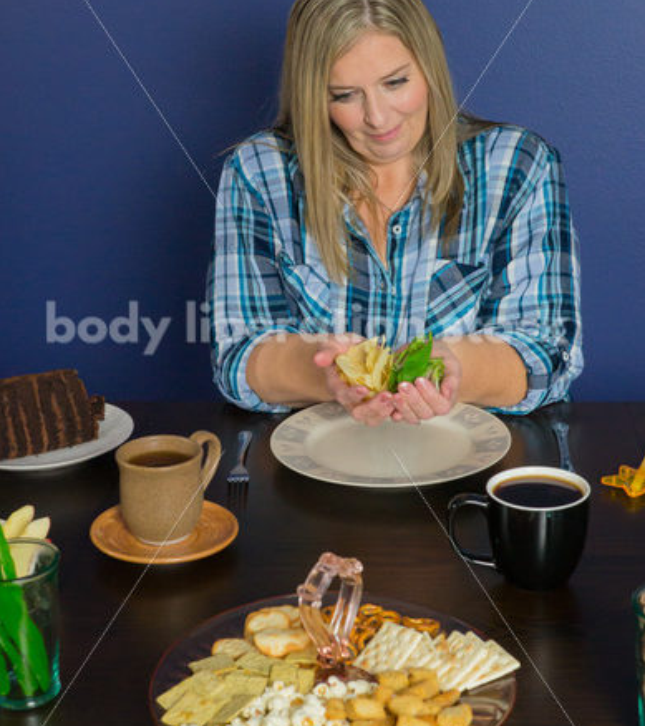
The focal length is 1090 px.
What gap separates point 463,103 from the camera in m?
2.58

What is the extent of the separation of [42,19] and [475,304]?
1334 millimetres

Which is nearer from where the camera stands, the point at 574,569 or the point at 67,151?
the point at 574,569

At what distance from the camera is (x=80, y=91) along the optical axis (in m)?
2.67

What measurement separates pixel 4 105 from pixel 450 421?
1.61 m

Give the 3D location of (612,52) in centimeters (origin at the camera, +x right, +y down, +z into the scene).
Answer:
(68, -73, 254)

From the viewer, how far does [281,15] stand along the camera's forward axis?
2.57 m

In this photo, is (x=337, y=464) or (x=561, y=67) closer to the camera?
(x=337, y=464)

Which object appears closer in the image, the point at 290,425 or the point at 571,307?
the point at 290,425

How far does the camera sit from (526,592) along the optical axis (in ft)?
3.90

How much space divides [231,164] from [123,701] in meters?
1.31

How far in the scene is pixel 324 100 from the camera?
6.49 ft

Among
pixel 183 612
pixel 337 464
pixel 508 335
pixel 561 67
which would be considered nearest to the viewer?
pixel 183 612

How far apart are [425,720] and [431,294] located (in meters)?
1.24

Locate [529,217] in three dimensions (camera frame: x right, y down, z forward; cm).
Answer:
(39, -27, 203)

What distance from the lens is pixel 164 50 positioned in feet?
8.60

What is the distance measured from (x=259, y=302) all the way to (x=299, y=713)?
1.22 m

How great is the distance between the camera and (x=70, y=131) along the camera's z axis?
8.89 ft

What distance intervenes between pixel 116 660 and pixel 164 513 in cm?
23

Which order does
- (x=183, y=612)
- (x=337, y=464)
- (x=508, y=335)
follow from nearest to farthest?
1. (x=183, y=612)
2. (x=337, y=464)
3. (x=508, y=335)

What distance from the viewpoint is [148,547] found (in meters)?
1.29

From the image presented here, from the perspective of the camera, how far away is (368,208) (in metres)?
2.13

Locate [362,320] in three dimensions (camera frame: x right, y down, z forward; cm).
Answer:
(8, -8, 213)
